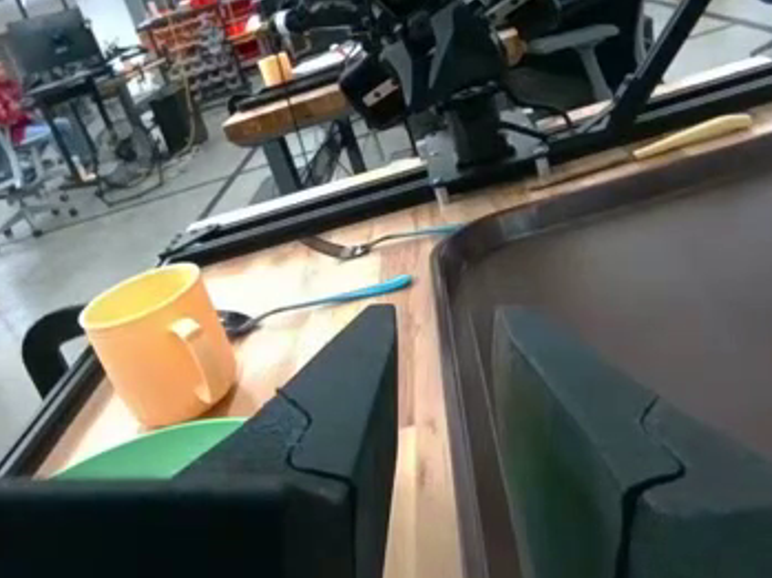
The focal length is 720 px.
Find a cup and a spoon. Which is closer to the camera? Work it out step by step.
Cup: pixel (151, 324), depth ~ 46.9 cm
Spoon: pixel (244, 324), depth ~ 60.9 cm
Comparison: 46.9 < 60.9
Answer: cup
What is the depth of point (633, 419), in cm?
7.0
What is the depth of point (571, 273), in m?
0.52
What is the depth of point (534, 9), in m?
0.54
